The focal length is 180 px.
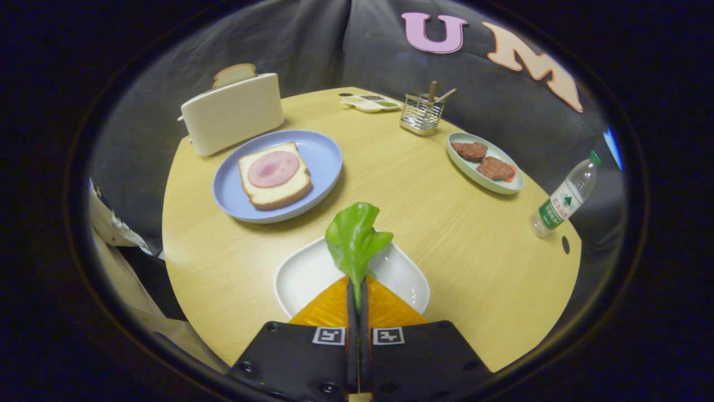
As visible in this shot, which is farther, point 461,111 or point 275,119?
point 461,111

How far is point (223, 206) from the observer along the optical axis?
192 mm

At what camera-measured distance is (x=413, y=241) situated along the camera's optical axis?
9.07 inches

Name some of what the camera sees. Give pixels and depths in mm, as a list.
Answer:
- pale wooden tabletop (446, 223): 250 mm
- green lettuce leaf (355, 237): 142 mm
- blue plate (323, 153): 290 mm
- ham-topped bread slice (274, 175): 239 mm
- white toaster (231, 113): 250 mm
- white rounded tray (301, 276): 186 mm

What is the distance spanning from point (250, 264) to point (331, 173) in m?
0.183

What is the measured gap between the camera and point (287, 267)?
0.611 feet

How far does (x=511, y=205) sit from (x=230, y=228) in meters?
0.493

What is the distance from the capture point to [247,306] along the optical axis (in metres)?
0.153

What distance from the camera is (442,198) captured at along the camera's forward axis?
27.9cm

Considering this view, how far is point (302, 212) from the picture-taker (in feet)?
0.714

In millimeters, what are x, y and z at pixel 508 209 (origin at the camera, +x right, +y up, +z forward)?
(282, -3, 270)

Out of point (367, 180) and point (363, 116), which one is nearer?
point (367, 180)

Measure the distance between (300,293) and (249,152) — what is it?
0.286 metres

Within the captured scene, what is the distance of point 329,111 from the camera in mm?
455

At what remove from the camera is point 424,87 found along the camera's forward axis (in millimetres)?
515

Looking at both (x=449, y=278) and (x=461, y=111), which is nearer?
(x=449, y=278)

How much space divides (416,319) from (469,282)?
16.5 cm

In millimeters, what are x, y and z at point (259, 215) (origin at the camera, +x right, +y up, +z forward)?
(-136, -11, 216)
